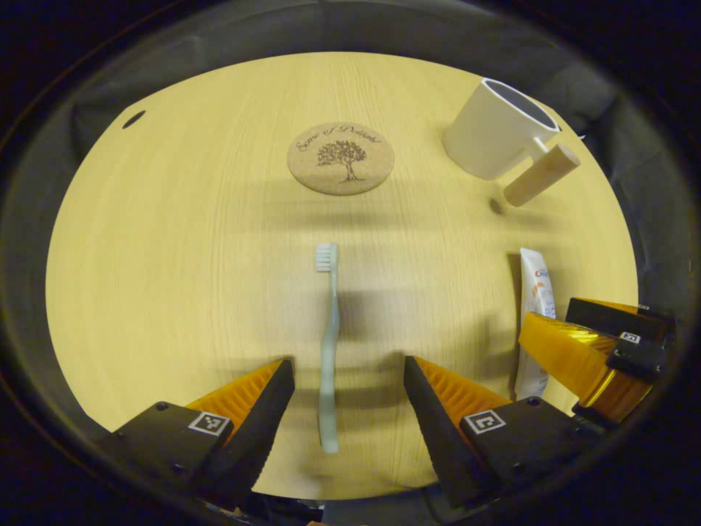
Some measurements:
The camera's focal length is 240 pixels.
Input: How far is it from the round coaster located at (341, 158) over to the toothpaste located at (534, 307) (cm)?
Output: 22.4 centimetres
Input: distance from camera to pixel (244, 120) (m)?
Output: 0.193 metres
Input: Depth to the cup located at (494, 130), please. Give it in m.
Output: 0.135 metres
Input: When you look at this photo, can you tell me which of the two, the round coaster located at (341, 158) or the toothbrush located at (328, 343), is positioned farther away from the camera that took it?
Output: The round coaster
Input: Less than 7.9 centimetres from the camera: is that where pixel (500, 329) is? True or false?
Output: False
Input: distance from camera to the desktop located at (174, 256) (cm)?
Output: 16.0 centimetres
